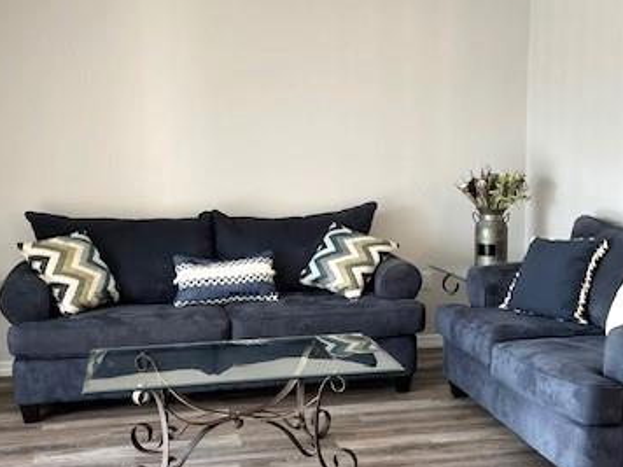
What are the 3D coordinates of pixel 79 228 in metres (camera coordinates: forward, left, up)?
(4.61, 1.31, 0.03)

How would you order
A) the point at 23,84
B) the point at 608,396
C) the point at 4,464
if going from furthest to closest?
the point at 23,84
the point at 4,464
the point at 608,396

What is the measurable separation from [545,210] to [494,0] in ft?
4.67

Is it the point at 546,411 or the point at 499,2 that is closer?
the point at 546,411

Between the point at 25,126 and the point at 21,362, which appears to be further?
the point at 25,126

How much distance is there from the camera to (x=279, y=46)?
5047mm

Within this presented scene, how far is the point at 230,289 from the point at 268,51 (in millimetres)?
1559

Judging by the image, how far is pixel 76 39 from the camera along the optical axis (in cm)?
481

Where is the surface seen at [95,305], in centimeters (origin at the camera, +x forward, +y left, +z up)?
(432, 115, -38)

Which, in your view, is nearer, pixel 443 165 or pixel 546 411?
pixel 546 411

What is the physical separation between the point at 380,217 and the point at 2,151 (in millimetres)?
2351

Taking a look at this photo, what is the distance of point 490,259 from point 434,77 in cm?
130

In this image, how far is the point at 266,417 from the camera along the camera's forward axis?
3517mm

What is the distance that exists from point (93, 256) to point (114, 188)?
0.65 meters

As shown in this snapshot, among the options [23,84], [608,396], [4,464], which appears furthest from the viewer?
[23,84]

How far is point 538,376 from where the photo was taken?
10.4 feet

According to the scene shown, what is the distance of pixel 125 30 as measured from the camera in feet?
15.9

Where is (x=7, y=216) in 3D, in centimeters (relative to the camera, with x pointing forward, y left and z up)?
(482, 179, 10)

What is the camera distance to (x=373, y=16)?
16.8 feet

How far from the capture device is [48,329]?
4.00 metres

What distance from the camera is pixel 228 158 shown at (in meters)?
5.05

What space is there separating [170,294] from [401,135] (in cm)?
182

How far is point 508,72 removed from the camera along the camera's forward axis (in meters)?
5.36
